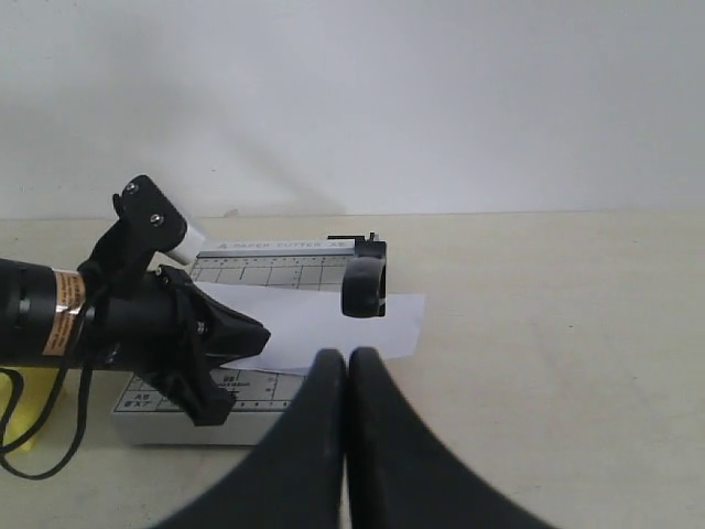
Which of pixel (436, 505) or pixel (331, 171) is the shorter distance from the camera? Pixel (436, 505).
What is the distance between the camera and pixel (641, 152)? 63.5cm.
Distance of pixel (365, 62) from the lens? 60.7cm.
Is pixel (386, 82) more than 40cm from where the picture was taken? Yes.
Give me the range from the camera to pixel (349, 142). 66.0cm.
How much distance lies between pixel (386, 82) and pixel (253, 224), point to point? 24.6cm.
